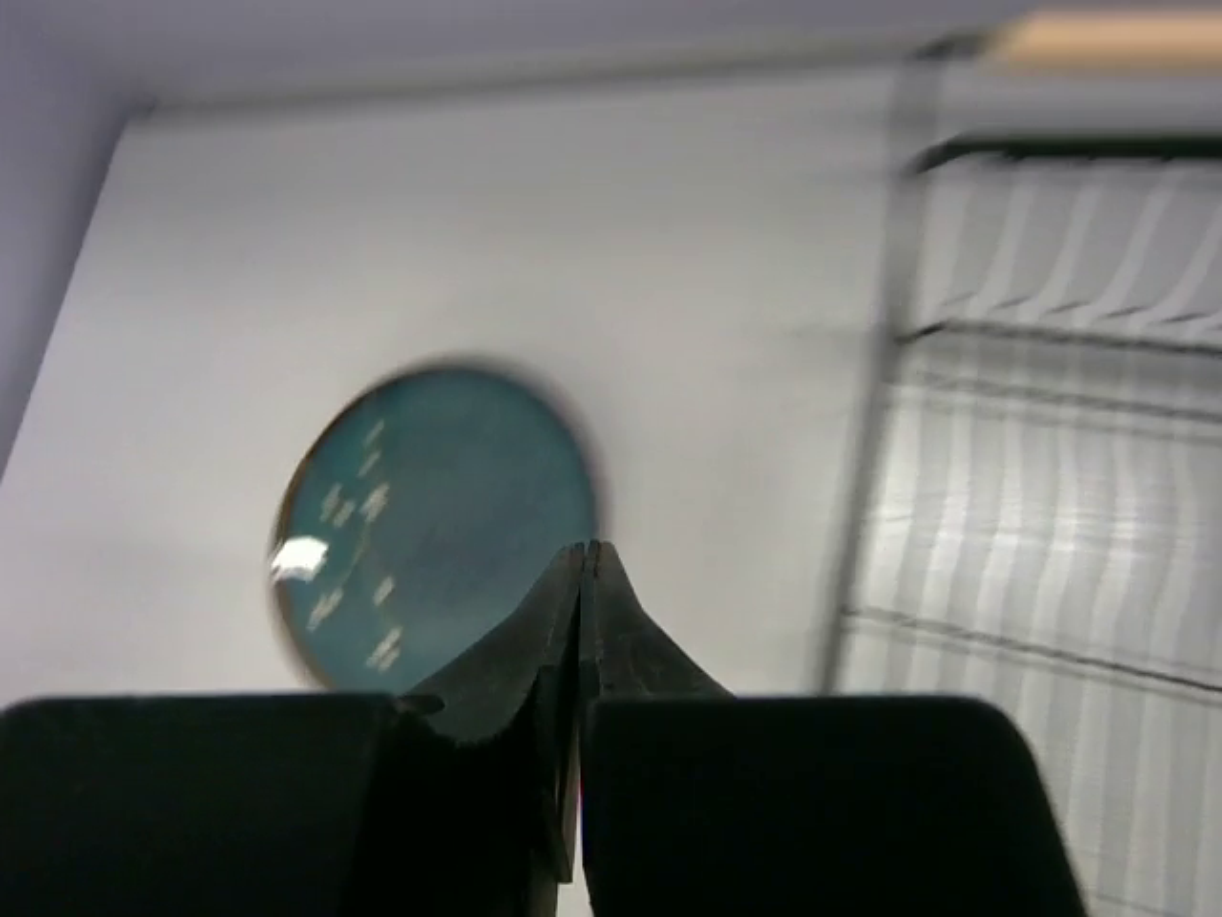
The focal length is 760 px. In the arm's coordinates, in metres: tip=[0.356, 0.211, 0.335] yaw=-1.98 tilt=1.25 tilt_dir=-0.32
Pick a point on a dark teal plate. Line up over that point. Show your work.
Dark teal plate: at (440, 495)
Where the gripper would land: (752, 682)
Offset right in the picture ~ -0.191 m
Offset up in the picture ~ 0.122 m
Picture right, in the arm's axes = (cos(yaw), sin(yaw)) = (cos(-1.98), sin(-1.98)) = (-0.398, -0.917)
Picture up, in the arm's axes = (-sin(yaw), cos(yaw)) = (0.917, -0.398)
Move = offset right * picture right + offset up * picture up = -0.191 * (-0.398, -0.917) + 0.122 * (0.917, -0.398) = (0.188, 0.127) m
Goal = tip + move = (0.356, 0.211) + (0.188, 0.127) = (0.544, 0.338) m
Length of the move = sqrt(0.188**2 + 0.127**2) = 0.227 m
Lined up to begin with (within 0.02 m)? 0.227 >= 0.02, so no
